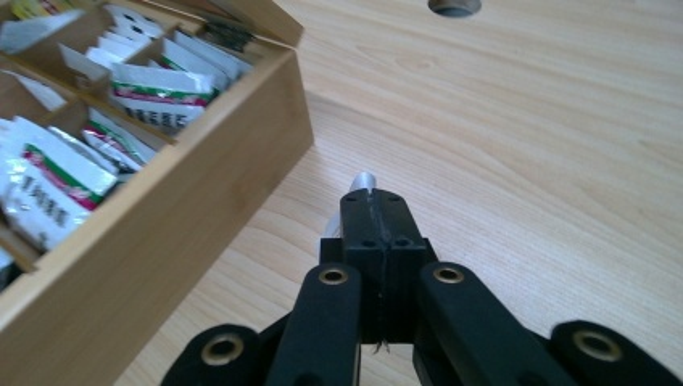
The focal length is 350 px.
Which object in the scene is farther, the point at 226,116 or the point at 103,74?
the point at 103,74

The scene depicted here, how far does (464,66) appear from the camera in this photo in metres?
0.281

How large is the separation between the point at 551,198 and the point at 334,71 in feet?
0.611

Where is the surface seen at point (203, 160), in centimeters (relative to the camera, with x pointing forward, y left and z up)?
(16.2, 6.3, 1.5)

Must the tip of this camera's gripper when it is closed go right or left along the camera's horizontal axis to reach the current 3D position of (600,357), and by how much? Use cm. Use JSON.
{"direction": "right", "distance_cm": 3.1}

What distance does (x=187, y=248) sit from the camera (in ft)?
0.581

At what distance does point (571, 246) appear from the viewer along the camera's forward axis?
19.2cm

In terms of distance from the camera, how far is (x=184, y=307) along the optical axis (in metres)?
0.190

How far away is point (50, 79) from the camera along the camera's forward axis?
18.4 cm

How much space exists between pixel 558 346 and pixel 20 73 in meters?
0.279

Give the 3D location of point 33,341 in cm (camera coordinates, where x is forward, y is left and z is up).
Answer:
(12.5, 11.1, -5.4)

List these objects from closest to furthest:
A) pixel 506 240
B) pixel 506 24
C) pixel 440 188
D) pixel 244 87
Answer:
pixel 244 87, pixel 506 240, pixel 440 188, pixel 506 24

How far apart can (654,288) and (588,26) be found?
0.758 feet

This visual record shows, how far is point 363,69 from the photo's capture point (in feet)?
0.944

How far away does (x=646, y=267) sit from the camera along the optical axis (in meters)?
0.183

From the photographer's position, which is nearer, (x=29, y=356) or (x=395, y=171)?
(x=29, y=356)

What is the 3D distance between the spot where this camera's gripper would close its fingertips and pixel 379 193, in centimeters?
1.7

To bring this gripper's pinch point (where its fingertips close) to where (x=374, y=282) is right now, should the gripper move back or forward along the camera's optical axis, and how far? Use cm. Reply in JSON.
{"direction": "back", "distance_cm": 3.1}

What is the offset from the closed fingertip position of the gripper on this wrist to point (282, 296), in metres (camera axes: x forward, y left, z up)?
(0.077, 0.040, -0.050)

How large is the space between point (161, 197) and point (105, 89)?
0.084 metres

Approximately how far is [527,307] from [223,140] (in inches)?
6.81

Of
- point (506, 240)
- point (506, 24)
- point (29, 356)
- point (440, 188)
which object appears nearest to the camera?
point (29, 356)

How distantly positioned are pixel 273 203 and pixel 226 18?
10.9cm

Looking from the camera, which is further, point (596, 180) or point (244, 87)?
point (596, 180)

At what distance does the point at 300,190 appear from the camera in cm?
22.6

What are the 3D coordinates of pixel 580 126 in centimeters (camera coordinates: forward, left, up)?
(23.8, -16.4, 4.6)

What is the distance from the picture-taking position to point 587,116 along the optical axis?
242 mm
